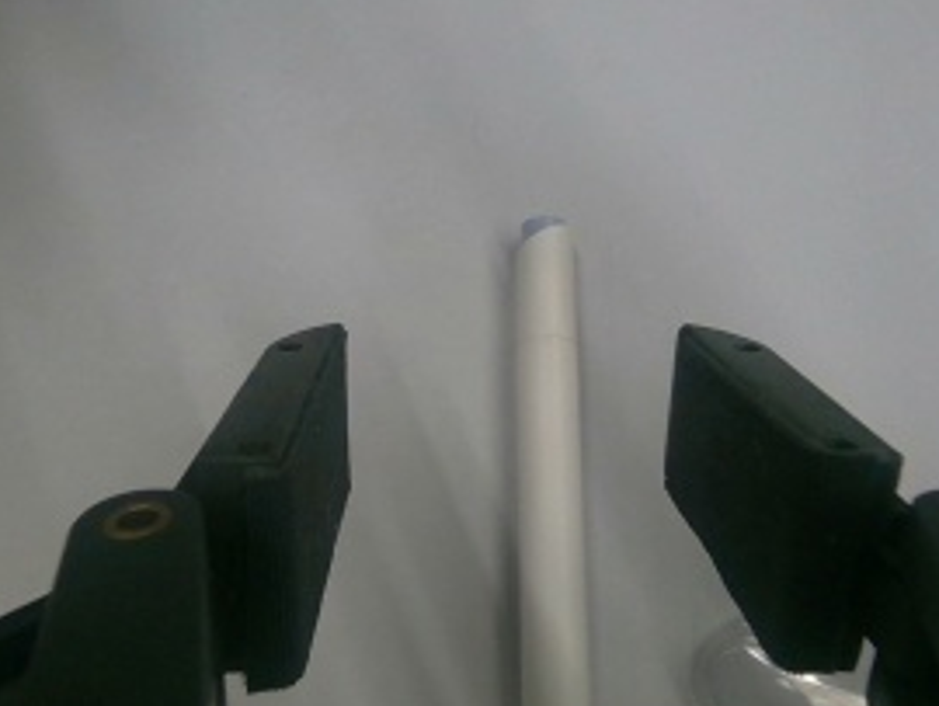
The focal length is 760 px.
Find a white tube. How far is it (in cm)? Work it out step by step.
Location: (547, 384)
Endpoints: (519, 486), (582, 484)
Size in pixels = √((582 - 519)² + (486 - 484)²) = 63 px
Actual size ≈ 1.2 cm
Depth = focal length × actual size / size in pixels = 760 × 1.2 / 63 = 14.5 cm
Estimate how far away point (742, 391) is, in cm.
8.0
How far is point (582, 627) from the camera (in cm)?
14.3
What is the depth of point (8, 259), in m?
0.163
